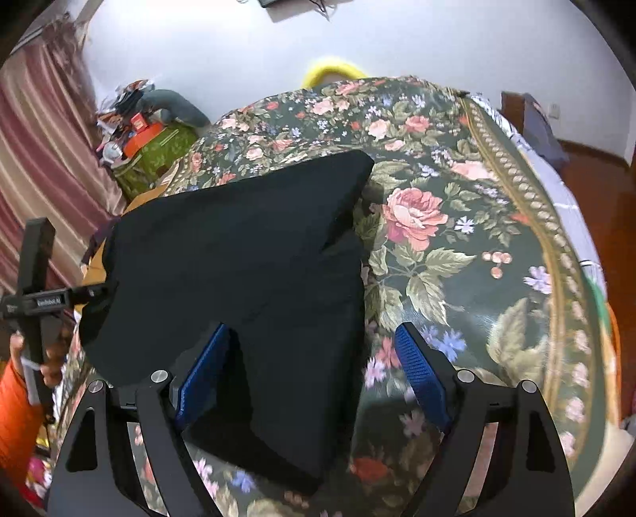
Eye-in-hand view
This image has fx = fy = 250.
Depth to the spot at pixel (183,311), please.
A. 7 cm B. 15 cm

B. 15 cm

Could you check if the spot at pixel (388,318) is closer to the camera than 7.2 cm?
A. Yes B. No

B. No

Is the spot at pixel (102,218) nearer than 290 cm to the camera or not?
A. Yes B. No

A. Yes

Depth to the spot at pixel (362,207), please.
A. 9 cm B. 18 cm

B. 18 cm

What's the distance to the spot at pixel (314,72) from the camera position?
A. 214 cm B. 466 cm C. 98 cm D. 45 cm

C. 98 cm

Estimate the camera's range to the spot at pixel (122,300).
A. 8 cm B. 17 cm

B. 17 cm

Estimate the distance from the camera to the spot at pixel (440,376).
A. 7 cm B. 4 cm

A. 7 cm

